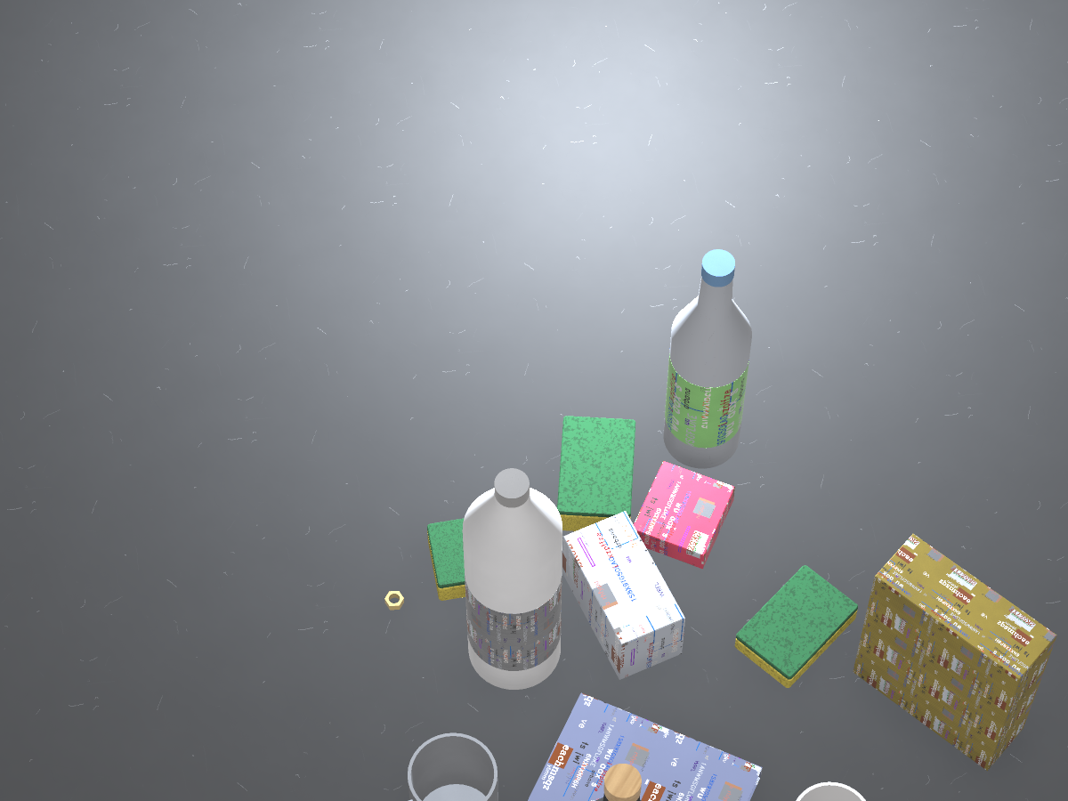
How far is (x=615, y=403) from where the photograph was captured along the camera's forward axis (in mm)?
2666

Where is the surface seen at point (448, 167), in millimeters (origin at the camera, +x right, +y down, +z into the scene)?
(-92, -248, 2824)

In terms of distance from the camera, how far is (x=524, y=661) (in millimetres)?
2450

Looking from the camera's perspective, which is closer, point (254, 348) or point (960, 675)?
point (960, 675)

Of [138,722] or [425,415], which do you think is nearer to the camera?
[138,722]

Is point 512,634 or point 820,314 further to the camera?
point 820,314

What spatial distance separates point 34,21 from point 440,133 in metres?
0.478

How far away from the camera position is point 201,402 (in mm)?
2668

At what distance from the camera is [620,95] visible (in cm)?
287.6

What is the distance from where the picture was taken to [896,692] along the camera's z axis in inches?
97.32

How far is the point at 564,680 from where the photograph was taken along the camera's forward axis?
2.503 meters

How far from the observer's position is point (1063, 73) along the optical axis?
9.485ft

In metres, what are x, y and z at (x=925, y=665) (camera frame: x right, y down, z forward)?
(0.354, 0.239, 2.394)

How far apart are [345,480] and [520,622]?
0.318m

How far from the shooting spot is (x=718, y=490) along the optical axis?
2580mm

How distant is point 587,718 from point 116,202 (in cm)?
78.3

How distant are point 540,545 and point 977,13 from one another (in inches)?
38.41
